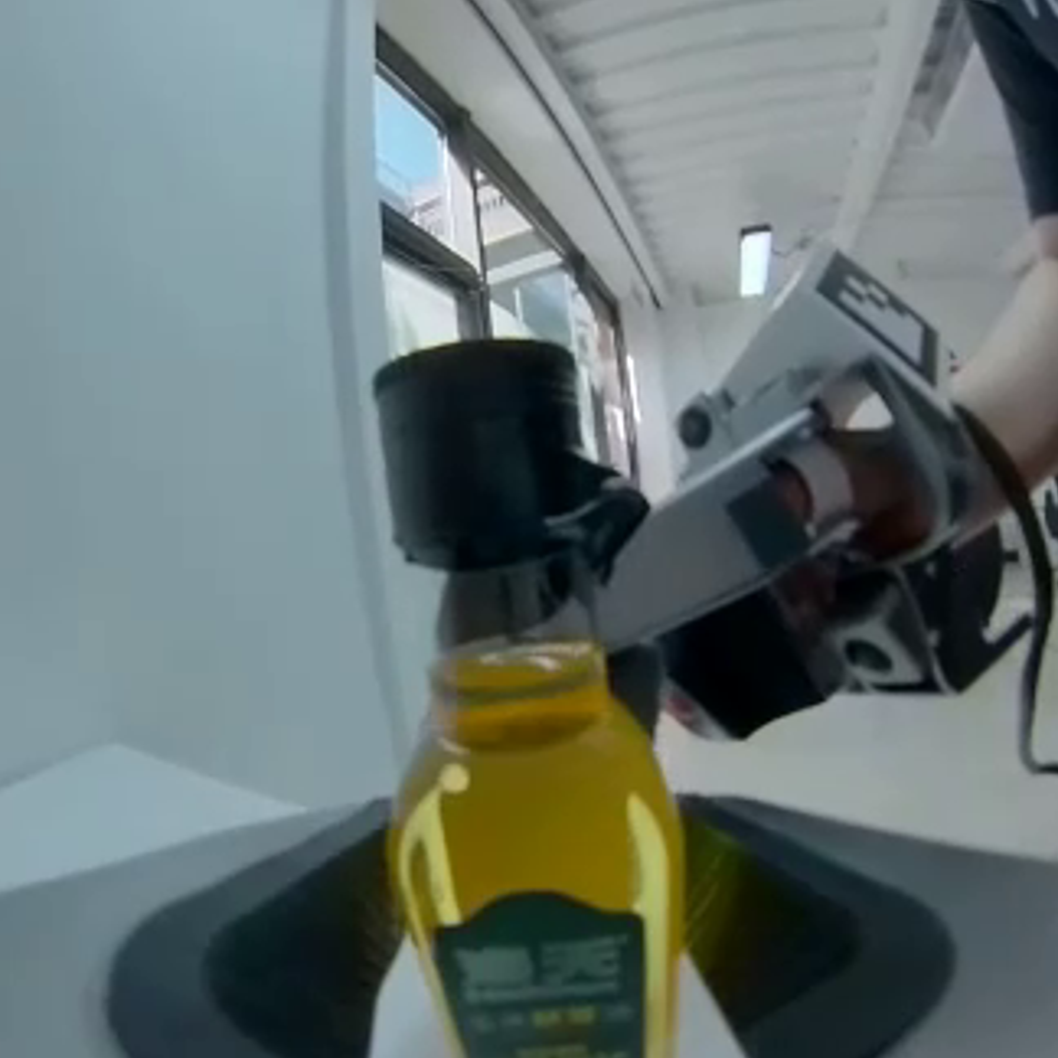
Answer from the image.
How much is the width of the black cap at (478,419)? Reply in plain English.
Answer:
The black cap at (478,419): about 1.4 inches.
